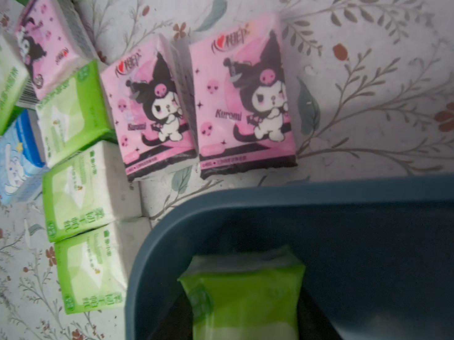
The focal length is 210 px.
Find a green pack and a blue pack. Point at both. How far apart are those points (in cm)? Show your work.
Green pack: at (74, 120), depth ≈ 14.8 cm
Blue pack: at (18, 168), depth ≈ 17.8 cm
Gap in the image plane ≈ 7.9 cm
Depth gap = 17.8 - 14.8 = 3.0 cm
Total distance = sqrt(gap in the image plane^2 + depth gap^2) = sqrt(7.9^2 + 3.0^2) = 8.5 cm
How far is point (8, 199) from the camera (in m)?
0.192
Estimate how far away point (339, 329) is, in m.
0.113
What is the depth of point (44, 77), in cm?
16.3
